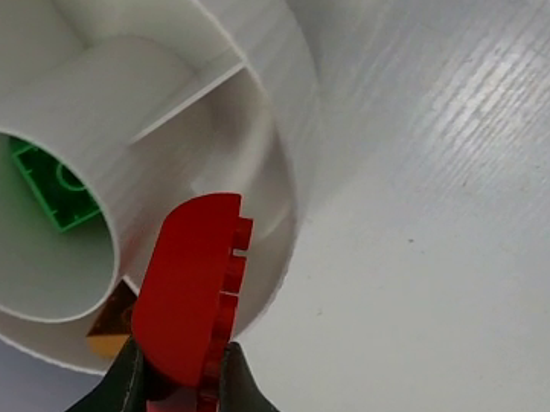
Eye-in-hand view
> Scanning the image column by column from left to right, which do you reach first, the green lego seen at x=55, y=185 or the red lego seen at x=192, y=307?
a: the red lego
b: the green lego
b
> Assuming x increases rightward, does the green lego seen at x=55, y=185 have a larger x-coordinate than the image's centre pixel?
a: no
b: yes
a
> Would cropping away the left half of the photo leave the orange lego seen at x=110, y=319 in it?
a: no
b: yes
a
